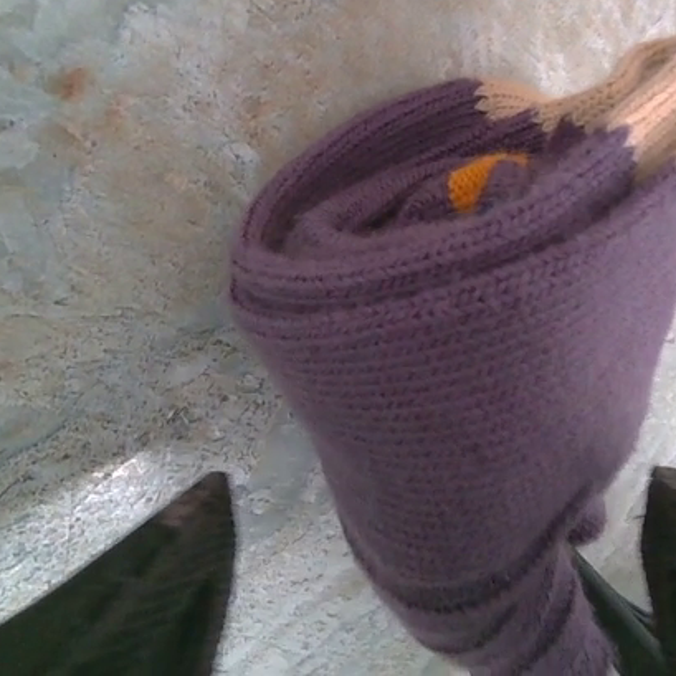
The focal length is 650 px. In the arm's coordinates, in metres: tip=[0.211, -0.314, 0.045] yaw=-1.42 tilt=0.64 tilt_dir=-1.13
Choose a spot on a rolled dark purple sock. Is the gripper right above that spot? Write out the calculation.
Rolled dark purple sock: pixel (468, 362)
Going straight down, the gripper lands at: (441, 505)
Gap right in the image ≈ -0.006 m, after correcting for the viewing angle (in raw pixels, the point is right of the landing spot)
Gap up in the image ≈ 0.029 m
Image right, in the arm's axes = (cos(yaw), sin(yaw)) = (cos(-1.42), sin(-1.42)) = (0.150, -0.989)
Image up, in the arm's axes = (-sin(yaw), cos(yaw)) = (0.989, 0.150)
Move = gap right * image right + gap up * image up = -0.006 * (0.150, -0.989) + 0.029 * (0.989, 0.150) = (0.028, 0.010) m
Target = tip + move = (0.211, -0.314) + (0.028, 0.010) = (0.239, -0.304) m
Length of the move = sqrt(0.028^2 + 0.010^2) = 0.030 m
Lined up (within 0.02 m)? 0.030 >= 0.02, so no
